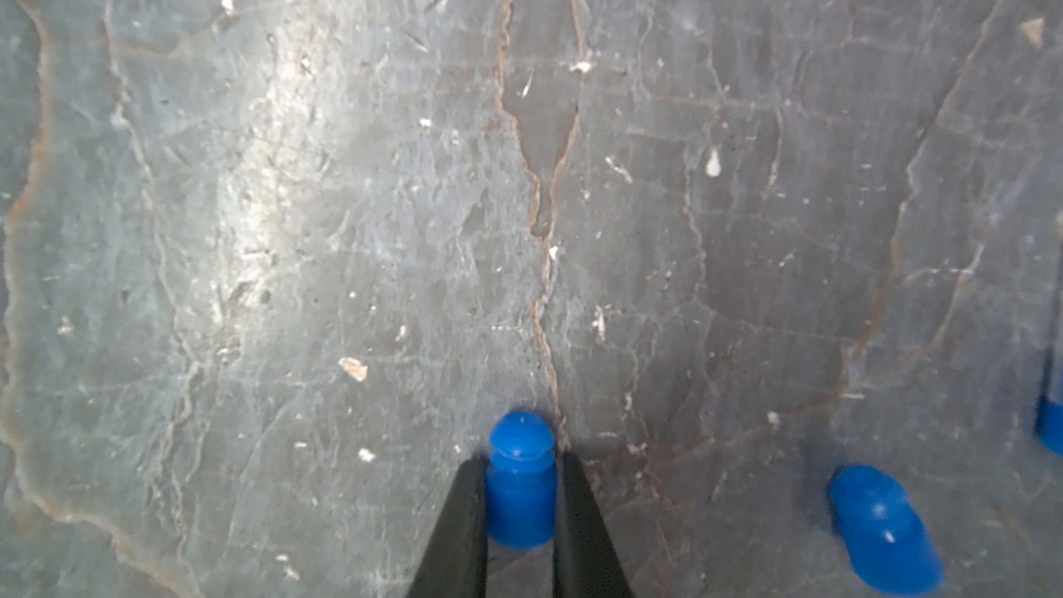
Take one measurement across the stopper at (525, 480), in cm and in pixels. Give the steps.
True span ~ 1.5 cm
Edges: (486, 480), (556, 480)
Span in the image = 556 - 486 = 70 px
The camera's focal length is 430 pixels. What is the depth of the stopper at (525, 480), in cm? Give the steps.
Distance from the camera = focal length * true span / span in the image = 430 * 1.5 / 70 = 9.2 cm
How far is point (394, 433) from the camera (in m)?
0.097
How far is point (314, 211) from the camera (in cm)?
9.1
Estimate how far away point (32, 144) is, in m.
0.087
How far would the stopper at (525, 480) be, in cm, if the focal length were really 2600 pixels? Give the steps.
Distance from the camera = focal length * true span / span in the image = 2600 * 1.5 / 70 = 55.7 cm
